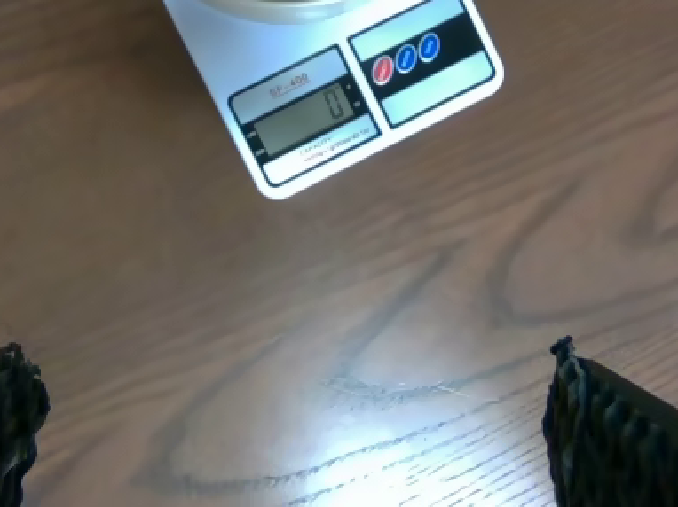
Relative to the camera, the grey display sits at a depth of 31.2 cm.
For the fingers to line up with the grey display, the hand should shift 1.1 cm right.
